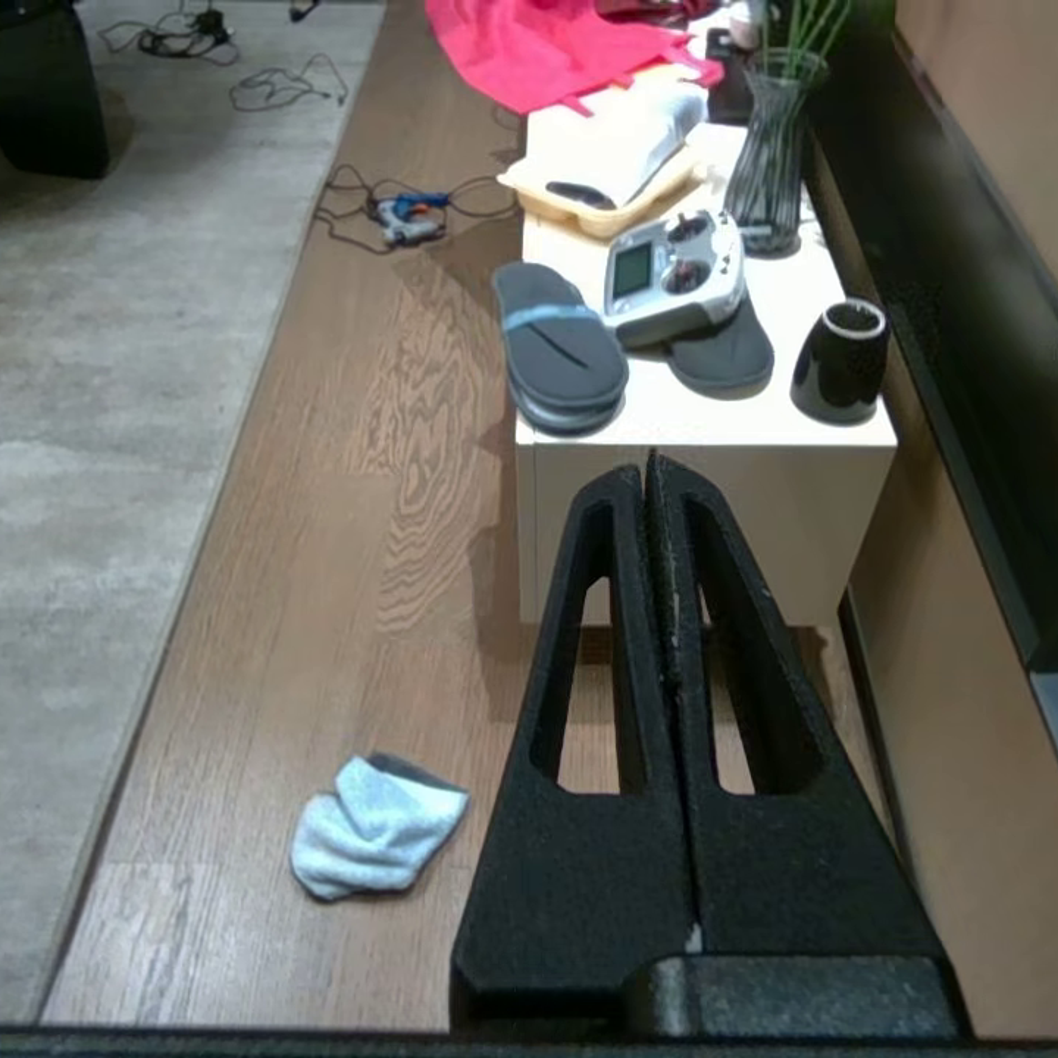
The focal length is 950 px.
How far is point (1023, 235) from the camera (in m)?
0.859
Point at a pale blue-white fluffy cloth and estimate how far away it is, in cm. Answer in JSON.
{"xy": [372, 832], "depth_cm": 101.5}
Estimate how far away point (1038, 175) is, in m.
0.842
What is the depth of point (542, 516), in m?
1.003
